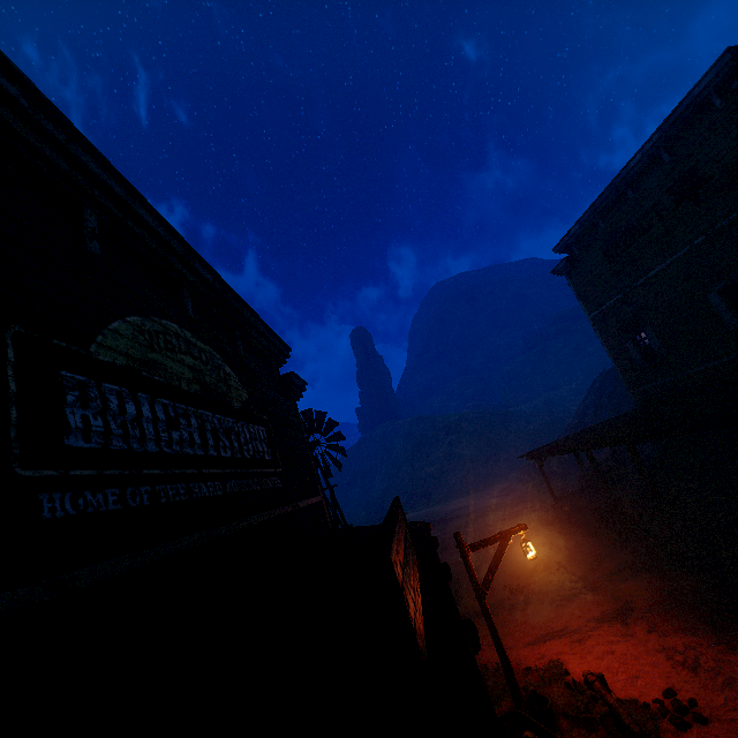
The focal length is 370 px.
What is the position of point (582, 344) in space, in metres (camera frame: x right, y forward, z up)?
(40.76, 70.31, 4.72)

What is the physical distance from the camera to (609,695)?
5.66m

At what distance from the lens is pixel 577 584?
11727mm

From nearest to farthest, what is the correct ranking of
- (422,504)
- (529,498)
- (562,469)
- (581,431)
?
(581,431), (529,498), (562,469), (422,504)

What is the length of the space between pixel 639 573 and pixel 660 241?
38.3ft

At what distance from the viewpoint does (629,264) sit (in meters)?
15.4

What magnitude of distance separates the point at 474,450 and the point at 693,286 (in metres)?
39.2

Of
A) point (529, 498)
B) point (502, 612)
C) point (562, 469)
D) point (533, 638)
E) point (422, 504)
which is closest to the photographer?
point (533, 638)

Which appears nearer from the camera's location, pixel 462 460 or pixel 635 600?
pixel 635 600

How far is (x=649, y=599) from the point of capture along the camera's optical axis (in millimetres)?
9547

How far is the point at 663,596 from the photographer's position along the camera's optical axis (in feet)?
31.0

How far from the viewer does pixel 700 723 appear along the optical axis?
5.75 meters

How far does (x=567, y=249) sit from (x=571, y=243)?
1.34ft

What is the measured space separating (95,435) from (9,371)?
754mm

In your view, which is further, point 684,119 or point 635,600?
point 684,119

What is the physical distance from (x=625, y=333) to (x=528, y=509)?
13.7 meters

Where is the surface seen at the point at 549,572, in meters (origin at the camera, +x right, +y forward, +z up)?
(6.54, 13.37, -7.37)

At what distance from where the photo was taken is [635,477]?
18.7 m

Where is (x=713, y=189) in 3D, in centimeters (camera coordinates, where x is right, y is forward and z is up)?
(1106, 1186, 576)

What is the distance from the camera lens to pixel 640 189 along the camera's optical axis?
14086mm

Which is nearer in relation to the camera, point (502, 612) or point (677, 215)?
point (502, 612)

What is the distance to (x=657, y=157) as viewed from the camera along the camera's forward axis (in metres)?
13.2

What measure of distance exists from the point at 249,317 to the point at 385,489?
5217 cm
